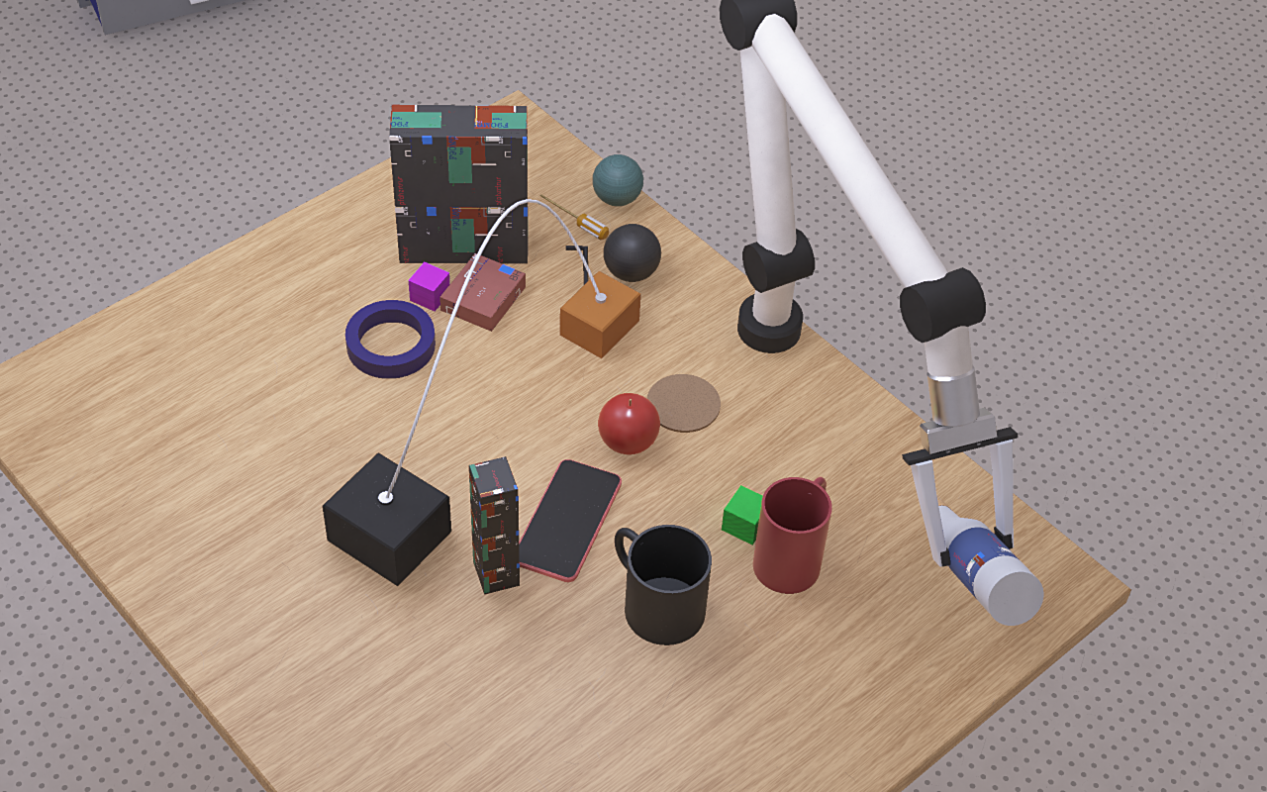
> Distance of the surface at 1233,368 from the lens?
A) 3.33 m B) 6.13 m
A
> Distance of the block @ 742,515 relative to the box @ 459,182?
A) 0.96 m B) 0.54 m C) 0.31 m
B
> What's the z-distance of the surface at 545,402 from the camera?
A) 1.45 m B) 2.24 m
B
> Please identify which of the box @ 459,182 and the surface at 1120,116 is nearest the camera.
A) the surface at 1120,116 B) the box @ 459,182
B
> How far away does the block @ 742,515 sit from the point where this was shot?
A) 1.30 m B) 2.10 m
B
